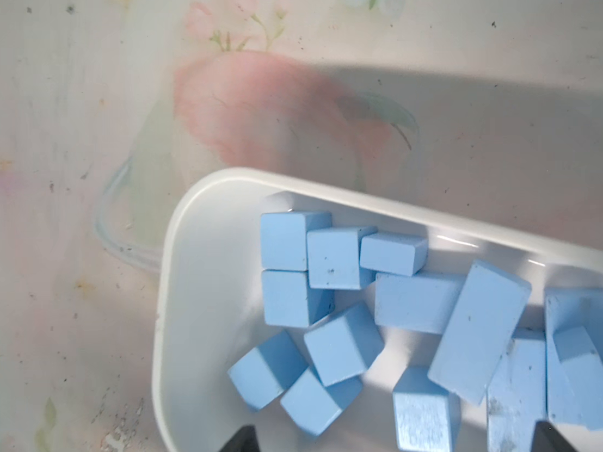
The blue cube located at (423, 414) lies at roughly 17.9 centimeters from the camera.
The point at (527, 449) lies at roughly 16.6 centimeters from the camera.
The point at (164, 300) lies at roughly 21.4 centimeters from the camera.
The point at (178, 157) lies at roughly 29.6 centimeters from the camera.
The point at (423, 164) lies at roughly 19.9 centimeters from the camera.
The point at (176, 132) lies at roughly 29.5 centimeters from the camera.
